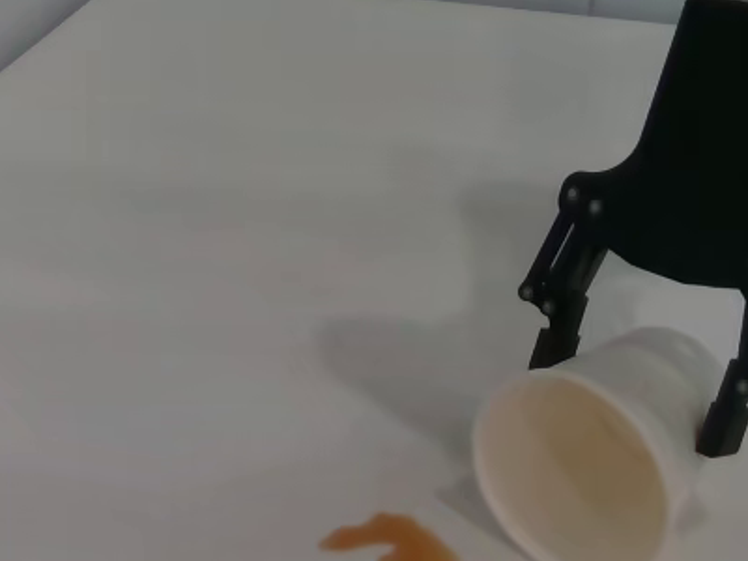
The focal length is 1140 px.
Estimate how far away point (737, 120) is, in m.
0.368
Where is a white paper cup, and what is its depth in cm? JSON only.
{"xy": [589, 460], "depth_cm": 40.0}
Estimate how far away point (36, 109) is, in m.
0.707
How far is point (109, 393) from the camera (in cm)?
47.3
